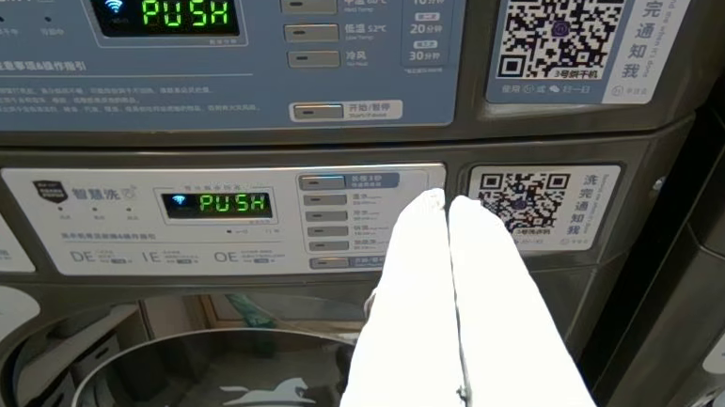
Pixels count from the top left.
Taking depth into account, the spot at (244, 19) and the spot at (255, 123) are 6.4 centimeters apart.
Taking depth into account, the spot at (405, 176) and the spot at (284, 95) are 9.5 centimeters apart.
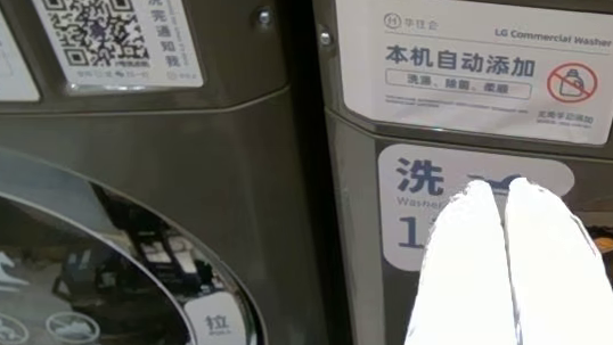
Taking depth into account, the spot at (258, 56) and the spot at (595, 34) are 24.6 centimeters apart.
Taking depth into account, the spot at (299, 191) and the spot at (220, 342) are 23.3 centimeters apart.
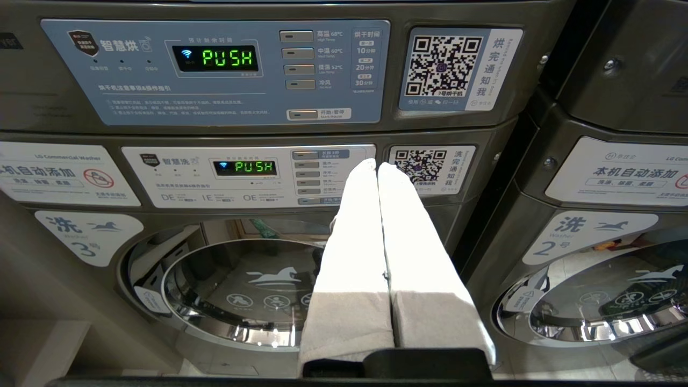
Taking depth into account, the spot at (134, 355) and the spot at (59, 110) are 89.3 centimeters apart.
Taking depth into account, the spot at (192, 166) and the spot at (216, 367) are 87.5 centimeters apart.
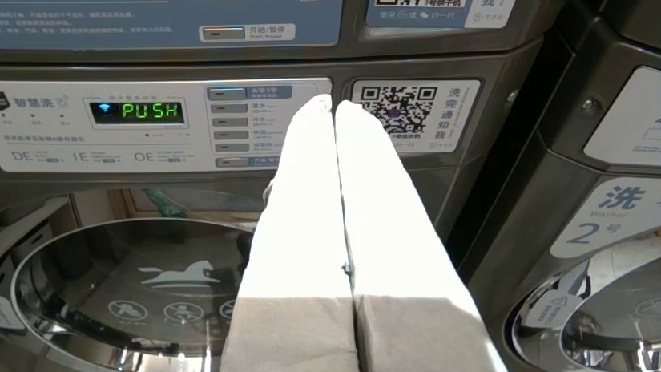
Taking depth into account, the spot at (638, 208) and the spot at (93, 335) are 72.0 centimeters apart.
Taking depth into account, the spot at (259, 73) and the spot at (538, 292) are 52.0 centimeters apart.
